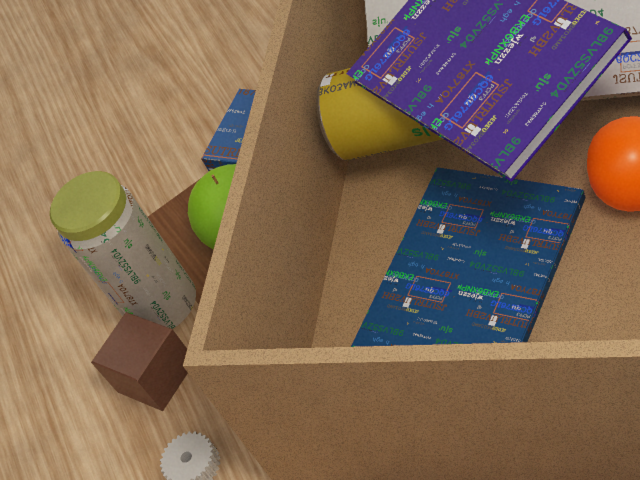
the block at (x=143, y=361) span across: 7 centimeters.
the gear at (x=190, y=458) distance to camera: 97 centimeters.
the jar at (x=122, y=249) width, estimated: 6 centimeters.
